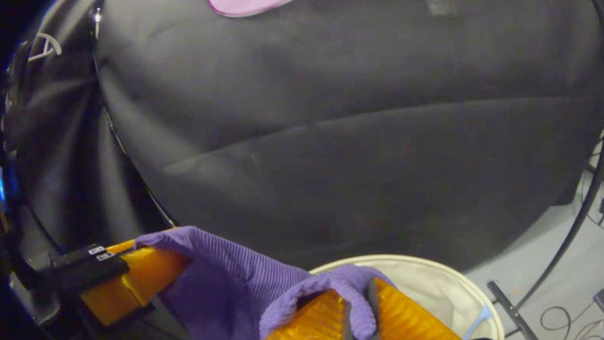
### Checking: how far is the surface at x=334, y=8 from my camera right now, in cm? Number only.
36.8

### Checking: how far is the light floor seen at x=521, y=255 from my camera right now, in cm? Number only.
68.8

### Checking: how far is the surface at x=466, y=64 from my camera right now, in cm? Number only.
36.3

